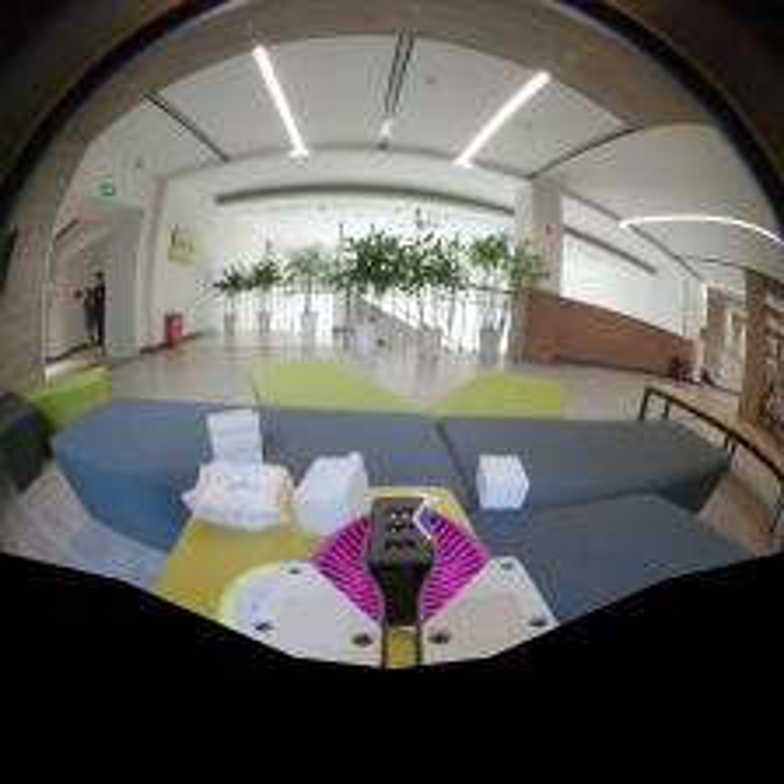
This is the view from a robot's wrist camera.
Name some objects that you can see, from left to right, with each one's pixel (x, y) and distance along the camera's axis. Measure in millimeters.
1. red box: [173, 323], 4118 mm
2. wooden table: [204, 561], 287 mm
3. potted plant: [232, 281], 5390 mm
4. white box: [236, 435], 556 mm
5. tissue pack: [236, 495], 374 mm
6. potted plant: [264, 278], 5478 mm
7. green bench: [299, 383], 1239 mm
8. potted plant: [306, 271], 5590 mm
9. white box: [330, 495], 356 mm
10. potted plant: [372, 267], 3784 mm
11. potted plant: [428, 260], 3856 mm
12. potted plant: [446, 260], 3845 mm
13. green bench: [488, 393], 1295 mm
14. white box: [502, 481], 517 mm
15. potted plant: [509, 267], 4129 mm

